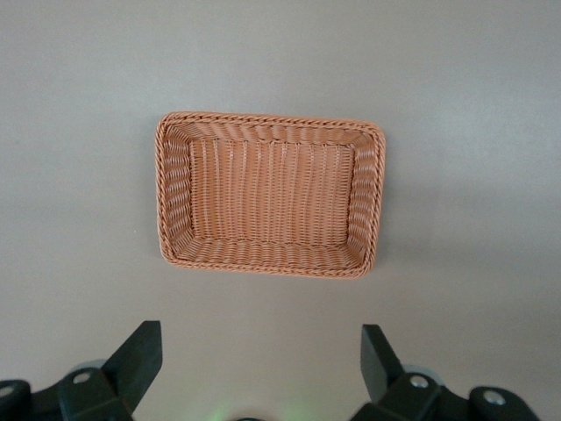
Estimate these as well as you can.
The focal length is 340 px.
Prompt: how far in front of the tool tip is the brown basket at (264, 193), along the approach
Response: 426 millimetres.

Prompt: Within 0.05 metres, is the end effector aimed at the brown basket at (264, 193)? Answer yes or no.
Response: No.

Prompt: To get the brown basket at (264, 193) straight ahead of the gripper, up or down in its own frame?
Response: Up.

